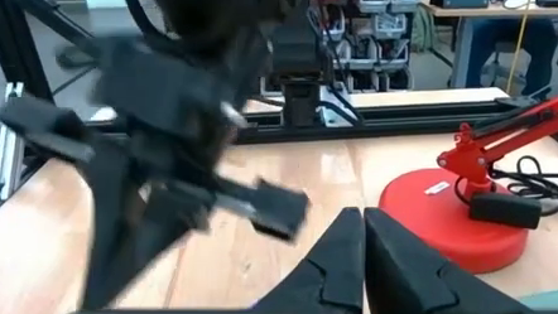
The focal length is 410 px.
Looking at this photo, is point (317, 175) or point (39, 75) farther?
point (39, 75)

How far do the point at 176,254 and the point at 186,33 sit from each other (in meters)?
0.25

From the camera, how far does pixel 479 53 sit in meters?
2.32

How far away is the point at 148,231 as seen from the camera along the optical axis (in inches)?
9.13

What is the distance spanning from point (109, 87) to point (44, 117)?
0.226ft

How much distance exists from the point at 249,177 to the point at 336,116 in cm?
17.7

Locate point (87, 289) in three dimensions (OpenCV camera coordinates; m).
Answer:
(-0.100, 0.070, 0.225)

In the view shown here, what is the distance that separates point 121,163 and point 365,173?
34.0cm

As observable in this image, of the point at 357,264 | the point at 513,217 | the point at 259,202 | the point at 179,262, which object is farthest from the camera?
the point at 179,262

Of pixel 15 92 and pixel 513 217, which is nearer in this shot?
pixel 513 217

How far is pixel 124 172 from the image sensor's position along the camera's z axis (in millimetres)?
231

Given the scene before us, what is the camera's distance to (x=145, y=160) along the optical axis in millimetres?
231

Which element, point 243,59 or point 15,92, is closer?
point 243,59

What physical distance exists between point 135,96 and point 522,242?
0.35m

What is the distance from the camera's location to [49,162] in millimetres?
595

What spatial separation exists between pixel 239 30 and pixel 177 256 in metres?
0.25

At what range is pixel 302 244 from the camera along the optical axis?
405 mm

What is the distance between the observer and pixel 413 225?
0.38m

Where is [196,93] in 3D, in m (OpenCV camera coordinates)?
(-0.037, -0.029, 0.191)

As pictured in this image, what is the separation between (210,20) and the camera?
0.23m

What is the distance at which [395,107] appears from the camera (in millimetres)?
638

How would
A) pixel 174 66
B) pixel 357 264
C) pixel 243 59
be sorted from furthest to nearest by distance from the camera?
pixel 243 59
pixel 174 66
pixel 357 264

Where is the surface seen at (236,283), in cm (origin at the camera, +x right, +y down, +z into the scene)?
(-3.6, 11.2, 36.7)
